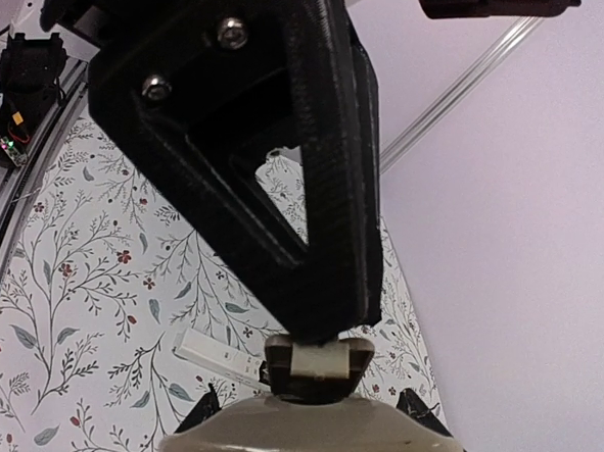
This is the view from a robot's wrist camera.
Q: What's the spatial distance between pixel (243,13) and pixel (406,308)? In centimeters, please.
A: 69.7 centimeters.
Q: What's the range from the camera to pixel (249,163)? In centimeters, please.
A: 10.3 centimeters.
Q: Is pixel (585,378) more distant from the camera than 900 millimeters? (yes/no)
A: No.
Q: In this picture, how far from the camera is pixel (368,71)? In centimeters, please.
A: 9.2 centimeters.
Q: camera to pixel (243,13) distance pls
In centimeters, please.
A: 6.0 centimeters.
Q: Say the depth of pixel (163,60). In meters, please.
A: 0.065 meters.
